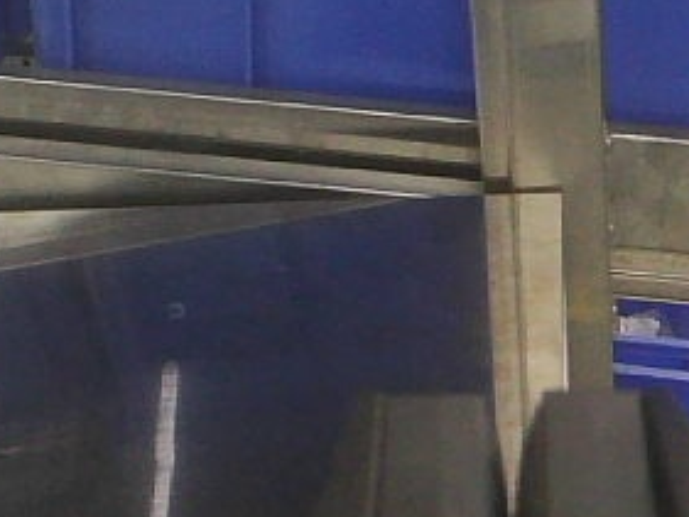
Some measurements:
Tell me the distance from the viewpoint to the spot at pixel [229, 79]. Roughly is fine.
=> 70 cm
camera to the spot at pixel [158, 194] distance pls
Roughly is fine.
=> 67 cm
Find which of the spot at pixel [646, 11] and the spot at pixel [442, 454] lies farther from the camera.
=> The spot at pixel [646, 11]
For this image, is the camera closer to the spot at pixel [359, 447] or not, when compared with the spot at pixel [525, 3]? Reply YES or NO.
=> YES
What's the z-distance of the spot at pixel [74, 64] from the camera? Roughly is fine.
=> 70 cm
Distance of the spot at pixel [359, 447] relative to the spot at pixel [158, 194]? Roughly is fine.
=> 57 cm
